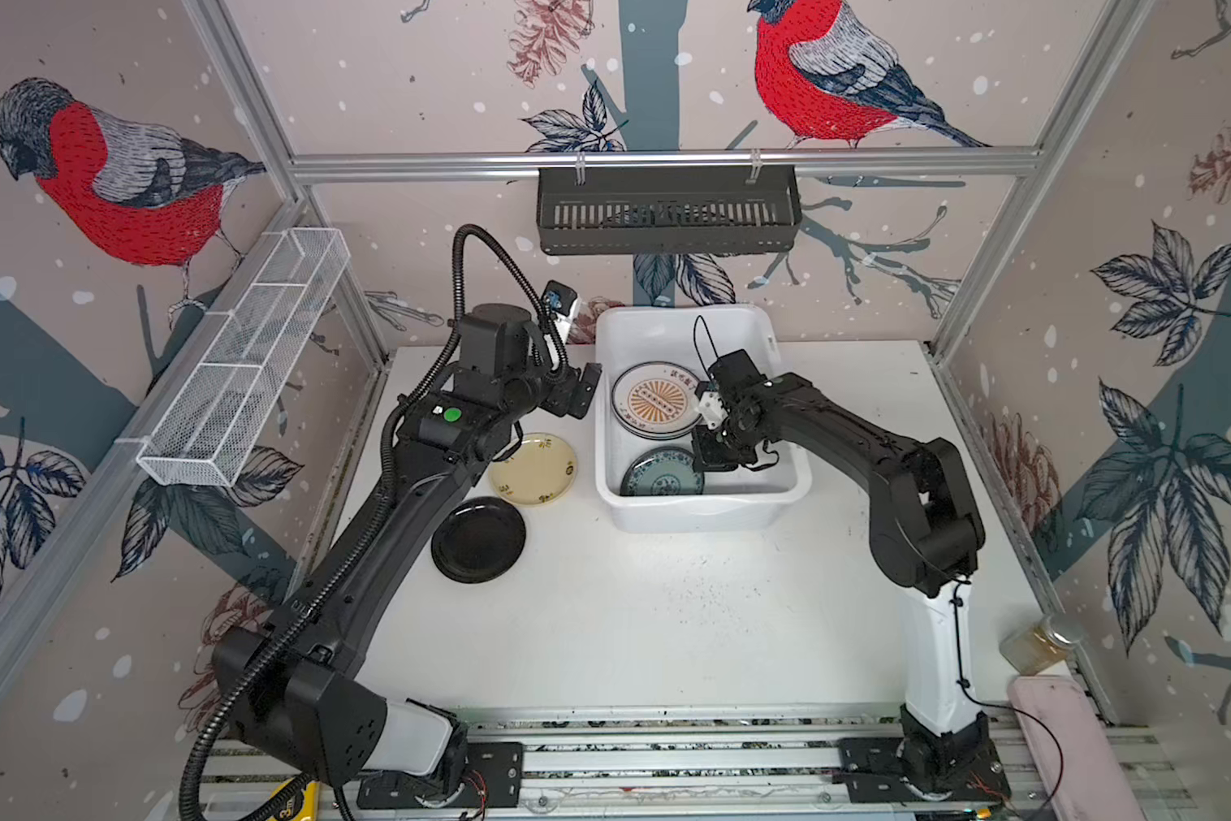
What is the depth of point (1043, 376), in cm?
94.2
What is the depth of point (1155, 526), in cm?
75.1
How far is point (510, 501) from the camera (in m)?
1.00
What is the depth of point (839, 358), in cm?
123.5
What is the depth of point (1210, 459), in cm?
67.2
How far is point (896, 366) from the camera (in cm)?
121.1
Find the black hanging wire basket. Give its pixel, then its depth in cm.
(615, 210), 108.0 cm
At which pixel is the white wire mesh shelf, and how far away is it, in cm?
(196, 441), 70.6 cm
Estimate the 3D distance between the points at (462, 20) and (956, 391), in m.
1.11
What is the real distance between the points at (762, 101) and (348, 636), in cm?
89.1
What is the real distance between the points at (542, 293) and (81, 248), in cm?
49.2
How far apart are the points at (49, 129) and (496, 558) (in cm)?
72.3
